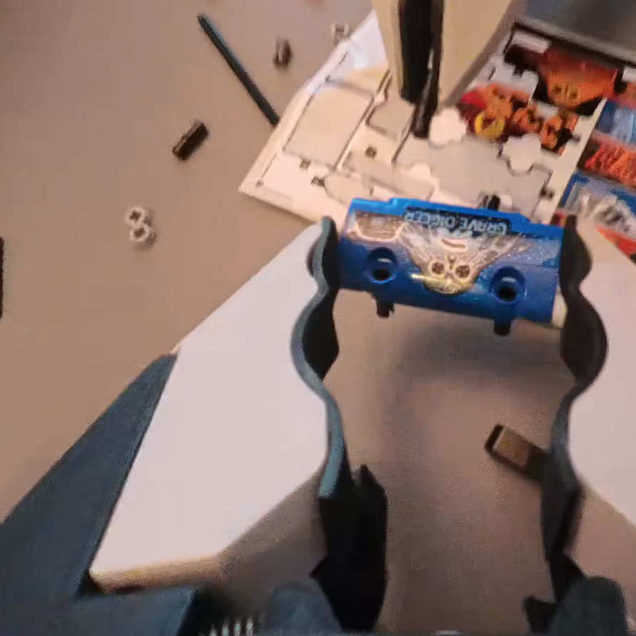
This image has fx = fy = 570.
Prompt: Between the surface at [144, 501] and the surface at [519, 170], which is further from where the shot was taken?
Response: The surface at [519, 170]

Prompt: The surface at [478, 631] to the surface at [519, 170], how far, in millimetres?
Response: 141mm

Prompt: Please report the distance between the lens and the surface at [197, 204]. (in millimetres)
Response: 222mm

Prompt: Which one is closer to the lens, the surface at [255, 23] or the surface at [36, 571], in this image?
Response: The surface at [36, 571]

Prompt: In this picture, how far from the camera is the surface at [546, 21], in millimetres?
Response: 204mm

Prompt: How far from the camera would you say the surface at [478, 631] is, in millimetres?
Response: 152mm

Prompt: How far from the surface at [36, 571] is the surface at [197, 204], in millimetres?
Response: 165mm

